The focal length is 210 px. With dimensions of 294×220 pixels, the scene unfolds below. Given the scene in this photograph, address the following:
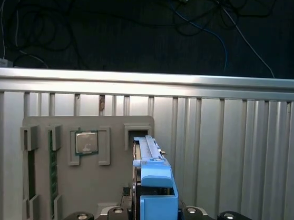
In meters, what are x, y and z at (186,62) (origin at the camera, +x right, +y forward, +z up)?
(0.222, 1.180, 0.269)

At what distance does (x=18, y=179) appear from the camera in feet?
1.069

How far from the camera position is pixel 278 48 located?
1.219 metres

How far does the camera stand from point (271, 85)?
35.5 cm

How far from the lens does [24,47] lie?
1.119 meters

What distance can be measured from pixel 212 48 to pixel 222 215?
3.929 ft

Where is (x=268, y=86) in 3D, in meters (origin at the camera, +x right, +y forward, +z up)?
(0.204, 0.355, 0.039)

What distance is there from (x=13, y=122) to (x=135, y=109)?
0.196m

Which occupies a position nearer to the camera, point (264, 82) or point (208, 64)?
point (264, 82)

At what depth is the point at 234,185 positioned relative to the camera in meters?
0.356

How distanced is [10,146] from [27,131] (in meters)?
0.060

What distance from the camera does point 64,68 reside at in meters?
1.135

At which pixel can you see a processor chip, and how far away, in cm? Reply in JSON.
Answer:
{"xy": [86, 142], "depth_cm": 31.8}

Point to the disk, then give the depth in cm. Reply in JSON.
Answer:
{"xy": [153, 185], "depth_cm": 11.3}

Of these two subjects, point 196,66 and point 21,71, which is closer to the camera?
point 21,71

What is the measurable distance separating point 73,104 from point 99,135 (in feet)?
0.224

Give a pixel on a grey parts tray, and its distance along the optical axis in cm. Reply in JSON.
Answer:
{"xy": [110, 191], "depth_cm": 33.0}

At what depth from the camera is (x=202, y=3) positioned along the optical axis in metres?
1.173

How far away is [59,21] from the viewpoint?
112.5 centimetres
